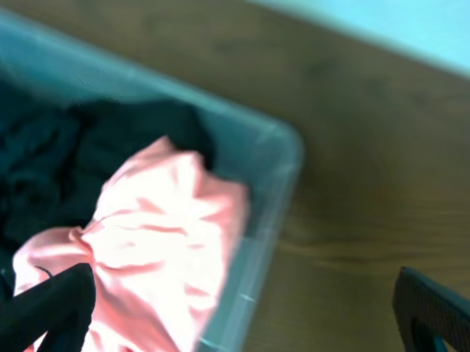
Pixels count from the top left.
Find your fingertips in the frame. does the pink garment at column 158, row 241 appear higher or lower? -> Higher
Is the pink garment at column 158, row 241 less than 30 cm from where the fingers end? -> Yes
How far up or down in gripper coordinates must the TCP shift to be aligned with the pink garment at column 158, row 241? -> Down: 7.8 cm
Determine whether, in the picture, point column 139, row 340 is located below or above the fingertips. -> Below
